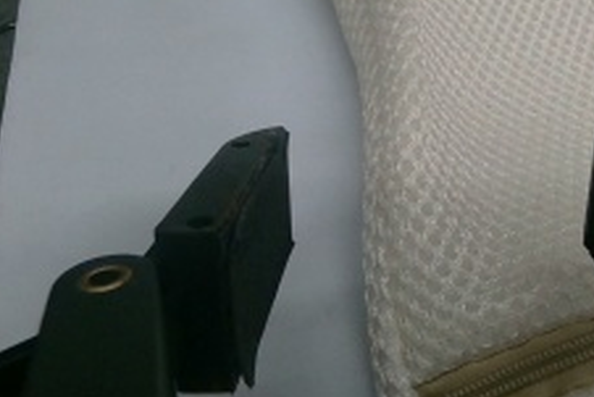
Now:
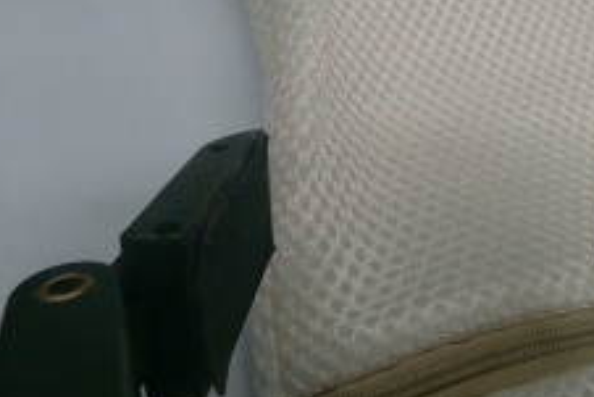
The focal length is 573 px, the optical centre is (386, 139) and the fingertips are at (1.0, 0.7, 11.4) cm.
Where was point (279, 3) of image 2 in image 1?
[378, 9]
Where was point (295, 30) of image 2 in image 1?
[393, 33]
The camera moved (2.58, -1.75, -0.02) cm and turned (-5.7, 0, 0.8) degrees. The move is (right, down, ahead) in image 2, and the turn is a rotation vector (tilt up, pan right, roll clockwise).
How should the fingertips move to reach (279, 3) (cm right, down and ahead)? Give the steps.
Same point in image 1: (378, 9)
Lens distortion: small
With the camera's turn undone = (378, 9) rotated by (5.7, 0, -0.8) degrees = (376, -52)
Disparity in x = 376 - 279 = 97 px
Pixels from centre = 376 - 386 = -10 px
Depth = (focal length * move right - pixels from centre * move ahead) / disparity = (573 * 2.58 - (-10) * (-0.02)) / 97 = (1478.34 - 0.2) / 97 = 1478.14 / 97 = 15.2 cm
Right of the camera = (x - centre x) * depth / focal length = (279 - 386) * 15.2 / 573 = -2.8 cm
Down from the camera = (y - centre y) * depth / focal length = (3 - 139) * 15.2 / 573 = -3.6 cm
From the fingertips = (right, down, depth) - fingertips = (-2.8, -3.6, 15.2) - (1.0, 0.7, 11.4) = (-3.8, -4.3, 3.8) cm
If I closed now, would that point be between the fingertips? no
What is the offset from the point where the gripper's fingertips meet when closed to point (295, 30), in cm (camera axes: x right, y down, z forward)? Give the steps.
Same point in image 1: (393, 33)
Lens distortion: small
With the camera's turn undone = (393, 33) rotated by (5.7, 0, -0.8) degrees = (391, -27)
Disparity in x = 391 - 295 = 96 px
Pixels from centre = 391 - 386 = 5 px
Depth = (focal length * move right - pixels from centre * move ahead) / disparity = (573 * 2.58 - 5 * (-0.02)) / 96 = (1478.34 - (-0.1)) / 96 = 1478.44 / 96 = 15.4 cm
Right of the camera = (x - centre x) * depth / focal length = (295 - 386) * 15.4 / 573 = -2.4 cm
Down from the camera = (y - centre y) * depth / focal length = (30 - 139) * 15.4 / 573 = -2.9 cm
From the fingertips = (right, down, depth) - fingertips = (-2.4, -2.9, 15.4) - (1.0, 0.7, 11.4) = (-3.4, -3.6, 4.0) cm
If I closed now, would that point be between the fingertips? no
